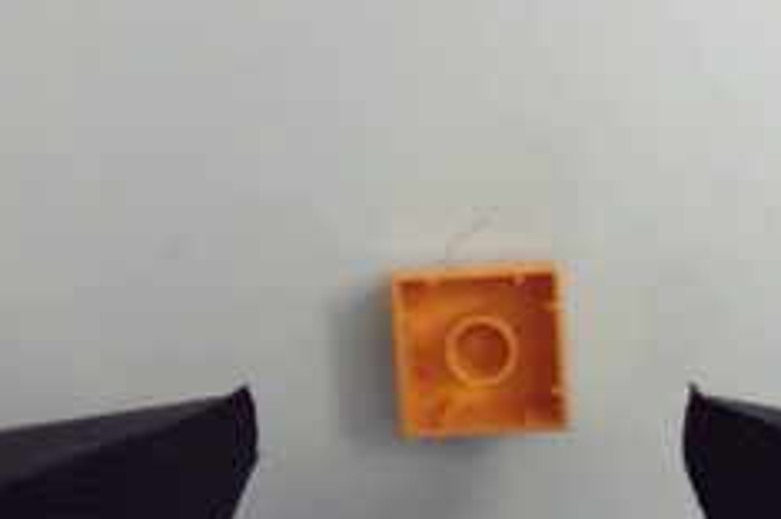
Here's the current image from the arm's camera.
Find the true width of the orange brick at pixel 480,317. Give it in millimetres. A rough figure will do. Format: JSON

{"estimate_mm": 31}

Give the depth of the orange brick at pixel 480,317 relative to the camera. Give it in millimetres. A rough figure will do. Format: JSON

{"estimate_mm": 139}

